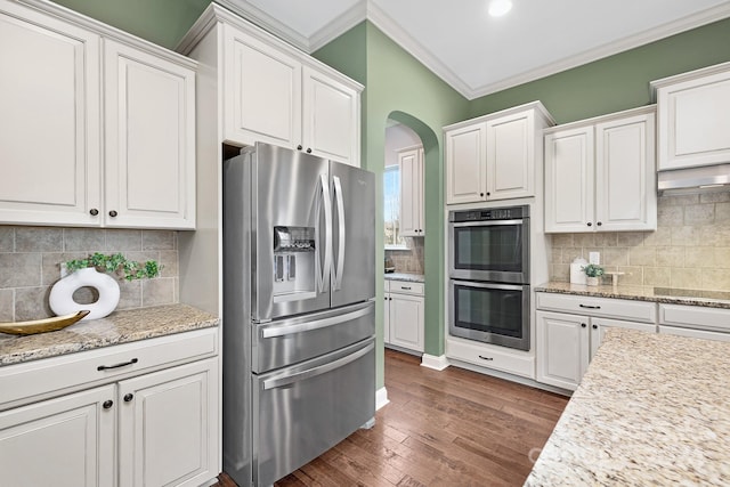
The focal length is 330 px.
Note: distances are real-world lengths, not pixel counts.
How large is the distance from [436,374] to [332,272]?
1.93 meters

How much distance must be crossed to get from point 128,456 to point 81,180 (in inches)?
51.7

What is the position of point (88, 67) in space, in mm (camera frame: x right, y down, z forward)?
(-1363, -865, 1617)

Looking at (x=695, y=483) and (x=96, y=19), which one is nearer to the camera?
(x=695, y=483)

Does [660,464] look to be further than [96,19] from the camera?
No

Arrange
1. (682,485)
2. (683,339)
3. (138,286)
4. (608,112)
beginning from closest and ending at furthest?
1. (682,485)
2. (683,339)
3. (138,286)
4. (608,112)

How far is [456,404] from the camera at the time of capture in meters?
2.68

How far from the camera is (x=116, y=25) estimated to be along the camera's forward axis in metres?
1.95

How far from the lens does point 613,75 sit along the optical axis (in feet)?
10.1

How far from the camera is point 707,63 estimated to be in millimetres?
2674

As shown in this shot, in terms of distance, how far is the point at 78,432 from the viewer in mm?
1356

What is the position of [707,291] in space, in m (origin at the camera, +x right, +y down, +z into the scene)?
(2.75, 0.38, 2.63)

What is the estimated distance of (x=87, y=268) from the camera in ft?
5.61

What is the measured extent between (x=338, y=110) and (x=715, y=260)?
3214 mm

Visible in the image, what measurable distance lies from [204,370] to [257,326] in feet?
1.21

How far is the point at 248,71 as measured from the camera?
6.14 ft

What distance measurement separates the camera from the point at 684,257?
2.75m

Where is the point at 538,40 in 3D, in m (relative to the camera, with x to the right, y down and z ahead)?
(1.56, -1.82, 2.95)

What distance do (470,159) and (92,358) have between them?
3.22m

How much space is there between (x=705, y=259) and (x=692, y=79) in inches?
55.5

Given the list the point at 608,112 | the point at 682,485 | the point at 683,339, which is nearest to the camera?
the point at 682,485

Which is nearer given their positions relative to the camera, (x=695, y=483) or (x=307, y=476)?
(x=695, y=483)

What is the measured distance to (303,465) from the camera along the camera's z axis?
1.94m
